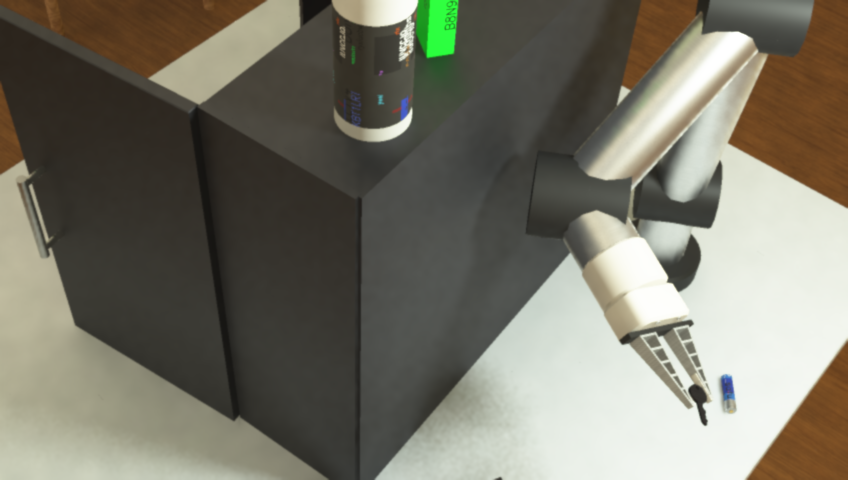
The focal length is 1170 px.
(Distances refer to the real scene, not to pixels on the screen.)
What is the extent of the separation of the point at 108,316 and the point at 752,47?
2.602 feet

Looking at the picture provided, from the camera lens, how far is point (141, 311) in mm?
1333

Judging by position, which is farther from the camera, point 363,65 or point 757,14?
point 757,14

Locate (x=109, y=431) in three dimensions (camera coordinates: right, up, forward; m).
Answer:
(-0.371, -0.226, 1.379)

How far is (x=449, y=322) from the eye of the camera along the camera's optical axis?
130.1 cm

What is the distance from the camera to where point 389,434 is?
4.322ft

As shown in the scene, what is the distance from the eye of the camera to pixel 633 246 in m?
1.13

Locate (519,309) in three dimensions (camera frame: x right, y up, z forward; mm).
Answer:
(124, -90, 1516)

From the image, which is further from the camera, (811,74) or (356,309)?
(811,74)

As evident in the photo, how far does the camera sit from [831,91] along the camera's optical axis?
9.447ft

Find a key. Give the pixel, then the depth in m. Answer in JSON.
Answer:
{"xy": [699, 398], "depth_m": 1.101}

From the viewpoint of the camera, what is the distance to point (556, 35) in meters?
1.14

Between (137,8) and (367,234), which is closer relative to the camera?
(367,234)

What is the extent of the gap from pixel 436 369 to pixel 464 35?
42.4cm

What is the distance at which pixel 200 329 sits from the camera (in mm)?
1278

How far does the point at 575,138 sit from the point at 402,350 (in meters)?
0.34

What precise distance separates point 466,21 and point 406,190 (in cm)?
19.3

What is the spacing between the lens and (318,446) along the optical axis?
1310 mm
